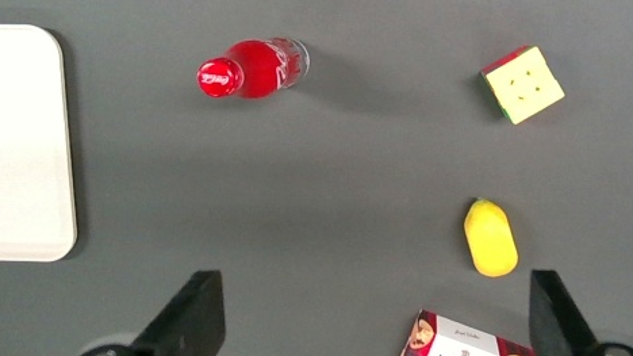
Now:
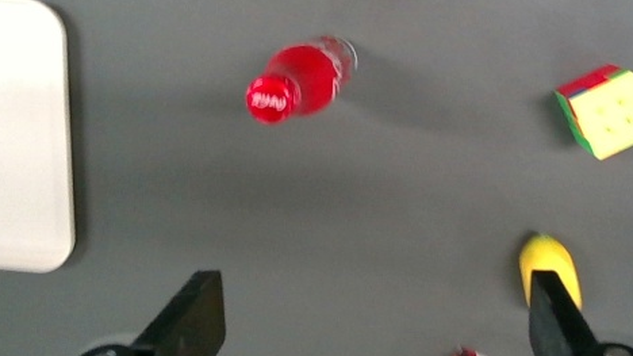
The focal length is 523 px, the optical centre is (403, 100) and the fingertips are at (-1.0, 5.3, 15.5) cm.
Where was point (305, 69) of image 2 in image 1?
[248, 57]
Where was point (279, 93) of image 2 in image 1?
[223, 73]
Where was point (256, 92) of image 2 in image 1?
[205, 73]
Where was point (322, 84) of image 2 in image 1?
[265, 70]
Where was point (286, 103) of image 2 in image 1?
[228, 80]
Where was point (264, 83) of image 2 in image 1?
[211, 66]
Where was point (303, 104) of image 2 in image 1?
[247, 85]
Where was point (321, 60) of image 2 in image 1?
[265, 52]
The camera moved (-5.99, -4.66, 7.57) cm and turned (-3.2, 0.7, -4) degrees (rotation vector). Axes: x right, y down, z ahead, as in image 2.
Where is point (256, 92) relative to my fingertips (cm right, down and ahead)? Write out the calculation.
Same point in image 1: (205, 73)
Lens distortion: small
Corrected for the turn = (205, 73) rotated by (3.2, -0.7, 4) degrees = (200, 29)
Disparity in y = 29 - 92 = -63 px
Pixels from centre = 29 - 100 = -71 px
Depth = (focal length * move down - pixels from centre * move ahead) / disparity = (523 * (-4.66) - (-71) * 7.57) / (-63) = (-2437.18 - (-537.47)) / (-63) = -1899.71 / (-63) = 30.2 cm
Right of the camera = (x - centre x) * depth / focal length = (256 - 403) * 30.2 / 523 = -8.5 cm
Down from the camera = (y - centre y) * depth / focal length = (92 - 100) * 30.2 / 523 = -0.5 cm
From the fingertips = (right, down, depth) - fingertips = (-8.5, -0.5, 30.2) - (-1.0, 5.3, 15.5) = (-7.5, -5.8, 14.7) cm
Is that point where the fingertips would close? no
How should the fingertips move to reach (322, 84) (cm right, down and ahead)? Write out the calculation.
Same point in image 1: (265, 70)
Lens distortion: small
Corrected for the turn = (265, 70) rotated by (3.2, -0.7, 4) degrees = (261, 31)
Disparity in x = 261 - 322 = -61 px
Pixels from centre = 261 - 403 = -142 px
Depth = (focal length * move right - pixels from centre * move ahead) / disparity = (523 * (-5.99) - (-142) * 7.57) / (-61) = (-3132.77 - (-1074.94)) / (-61) = -2057.83 / (-61) = 33.7 cm
Right of the camera = (x - centre x) * depth / focal length = (322 - 403) * 33.7 / 523 = -5.2 cm
Down from the camera = (y - centre y) * depth / focal length = (84 - 100) * 33.7 / 523 = -1.0 cm
From the fingertips = (right, down, depth) - fingertips = (-5.2, -1.0, 33.7) - (-1.0, 5.3, 15.5) = (-4.2, -6.3, 18.2) cm
Is that point where the fingertips would close? no
